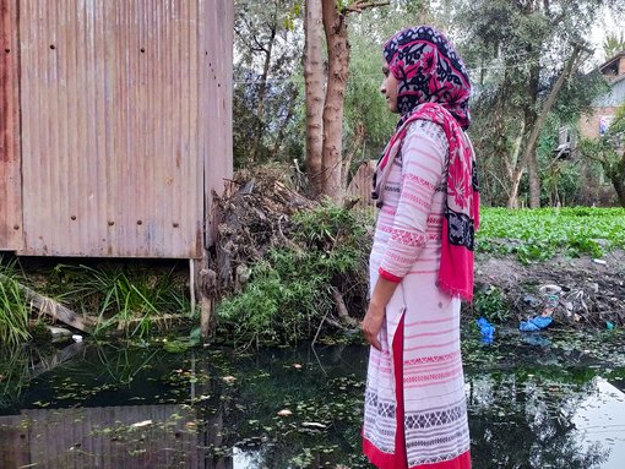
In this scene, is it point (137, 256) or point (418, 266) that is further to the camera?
point (137, 256)

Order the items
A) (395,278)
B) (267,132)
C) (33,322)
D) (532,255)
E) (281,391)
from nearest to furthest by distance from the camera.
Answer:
(395,278) < (281,391) < (33,322) < (532,255) < (267,132)

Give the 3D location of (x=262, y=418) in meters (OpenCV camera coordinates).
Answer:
(-0.31, 1.17, 4.43)

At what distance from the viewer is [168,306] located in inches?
279

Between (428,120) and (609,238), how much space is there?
28.0 feet

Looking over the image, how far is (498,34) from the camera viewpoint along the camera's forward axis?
21.5 m

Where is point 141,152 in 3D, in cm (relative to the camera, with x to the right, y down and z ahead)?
(-160, -77, 673)

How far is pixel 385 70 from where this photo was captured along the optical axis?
7.55 feet

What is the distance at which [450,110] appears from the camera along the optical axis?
225 centimetres

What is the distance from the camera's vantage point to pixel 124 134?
6.71 m

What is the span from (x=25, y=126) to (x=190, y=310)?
7.44 feet

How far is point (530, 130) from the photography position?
73.7 ft

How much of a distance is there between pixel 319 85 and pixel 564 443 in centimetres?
519

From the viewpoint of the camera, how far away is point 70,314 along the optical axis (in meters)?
6.64

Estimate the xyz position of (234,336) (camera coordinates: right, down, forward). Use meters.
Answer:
(-0.70, 0.92, 6.37)

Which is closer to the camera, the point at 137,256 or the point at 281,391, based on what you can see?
the point at 281,391

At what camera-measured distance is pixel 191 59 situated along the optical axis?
22.1 ft

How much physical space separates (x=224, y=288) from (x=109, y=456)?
9.62 feet

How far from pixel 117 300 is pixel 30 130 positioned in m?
1.76

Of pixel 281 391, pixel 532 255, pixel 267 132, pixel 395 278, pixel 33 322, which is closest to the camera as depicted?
pixel 395 278

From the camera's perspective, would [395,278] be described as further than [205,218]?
No

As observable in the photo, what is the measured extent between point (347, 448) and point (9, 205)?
14.2 feet

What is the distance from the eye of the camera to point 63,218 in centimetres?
668
